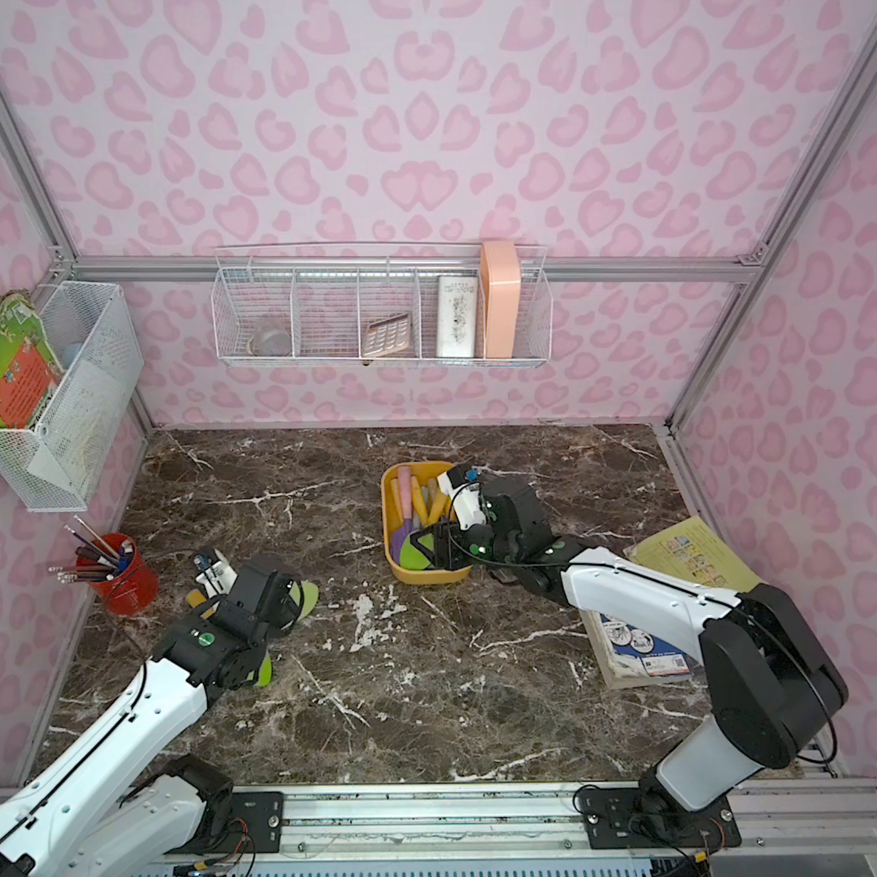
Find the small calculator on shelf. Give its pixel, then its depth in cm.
(391, 334), 96.0 cm
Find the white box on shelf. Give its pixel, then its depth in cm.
(457, 296), 93.6 cm
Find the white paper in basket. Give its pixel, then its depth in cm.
(84, 399), 87.1 cm
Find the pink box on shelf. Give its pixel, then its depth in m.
(502, 273), 0.828 m
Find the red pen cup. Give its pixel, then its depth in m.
(126, 582), 0.891 m
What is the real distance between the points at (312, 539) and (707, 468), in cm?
84.4
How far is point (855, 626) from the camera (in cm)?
82.2
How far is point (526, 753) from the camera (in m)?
0.807
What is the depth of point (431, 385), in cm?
120.0
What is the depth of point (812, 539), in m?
0.903
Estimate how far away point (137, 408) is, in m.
1.213
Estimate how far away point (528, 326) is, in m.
1.044
